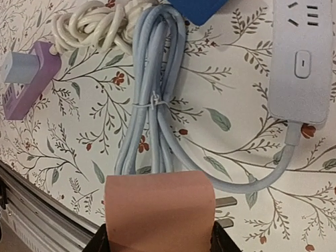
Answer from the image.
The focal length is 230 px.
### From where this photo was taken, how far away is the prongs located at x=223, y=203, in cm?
Roughly 18.8 cm.

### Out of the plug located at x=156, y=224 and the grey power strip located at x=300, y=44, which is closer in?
That would be the plug.

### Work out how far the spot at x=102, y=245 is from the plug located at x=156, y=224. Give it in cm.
Estimated: 2.2 cm.

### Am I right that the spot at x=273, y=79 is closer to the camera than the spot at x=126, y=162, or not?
Yes

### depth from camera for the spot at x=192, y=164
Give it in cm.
That's 17.6 cm.

